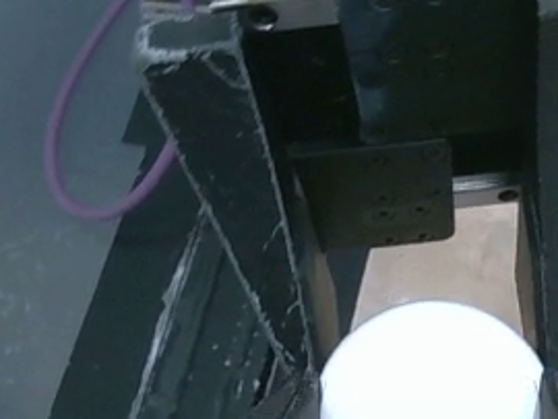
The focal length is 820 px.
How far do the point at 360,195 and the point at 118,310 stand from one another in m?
0.285

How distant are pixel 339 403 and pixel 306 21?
82mm

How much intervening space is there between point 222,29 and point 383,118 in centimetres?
4.8

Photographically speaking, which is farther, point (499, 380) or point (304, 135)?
point (304, 135)

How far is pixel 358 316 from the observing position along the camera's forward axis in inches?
17.20

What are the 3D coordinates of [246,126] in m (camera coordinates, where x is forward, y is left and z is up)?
(0.172, 0.006, 0.016)

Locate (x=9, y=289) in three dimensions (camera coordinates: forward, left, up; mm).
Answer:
(504, 153, -48)

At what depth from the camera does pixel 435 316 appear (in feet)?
0.460

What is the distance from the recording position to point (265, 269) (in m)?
0.188

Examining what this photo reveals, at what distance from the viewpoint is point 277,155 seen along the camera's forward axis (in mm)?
182

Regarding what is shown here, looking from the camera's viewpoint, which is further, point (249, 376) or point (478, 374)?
point (249, 376)

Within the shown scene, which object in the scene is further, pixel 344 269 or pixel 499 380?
pixel 344 269

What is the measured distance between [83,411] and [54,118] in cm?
19.4

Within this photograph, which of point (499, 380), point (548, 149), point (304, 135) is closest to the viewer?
point (499, 380)

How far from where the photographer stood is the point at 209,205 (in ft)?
0.601

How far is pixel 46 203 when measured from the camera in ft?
1.721

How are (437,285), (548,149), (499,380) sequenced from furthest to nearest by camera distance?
(437,285) → (548,149) → (499,380)

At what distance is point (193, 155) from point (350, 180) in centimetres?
5.1

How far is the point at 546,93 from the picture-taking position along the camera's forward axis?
6.27 inches

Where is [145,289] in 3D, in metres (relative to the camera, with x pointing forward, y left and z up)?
(0.477, 0.073, -0.046)

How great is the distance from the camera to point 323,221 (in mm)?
230

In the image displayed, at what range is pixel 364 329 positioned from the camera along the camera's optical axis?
14.4 cm
